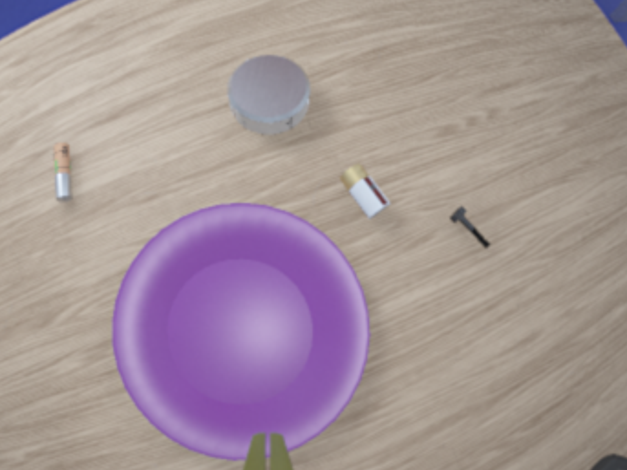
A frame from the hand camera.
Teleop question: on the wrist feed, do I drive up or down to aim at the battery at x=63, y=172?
up

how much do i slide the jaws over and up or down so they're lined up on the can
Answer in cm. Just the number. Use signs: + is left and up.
(-0.2, +9.2)

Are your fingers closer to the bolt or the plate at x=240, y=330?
plate

